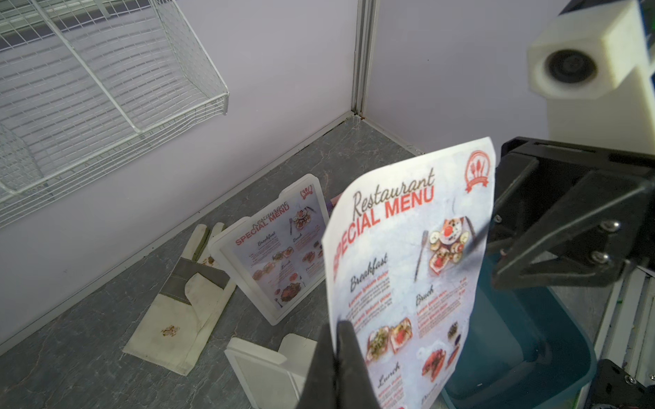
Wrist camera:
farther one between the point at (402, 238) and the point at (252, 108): the point at (252, 108)
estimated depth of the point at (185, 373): 39.3 centimetres
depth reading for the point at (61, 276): 44.9 centimetres
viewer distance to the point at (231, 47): 44.2 centimetres
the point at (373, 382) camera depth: 12.3 centimetres
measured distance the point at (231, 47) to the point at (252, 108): 12.0 centimetres
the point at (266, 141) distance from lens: 61.7 centimetres
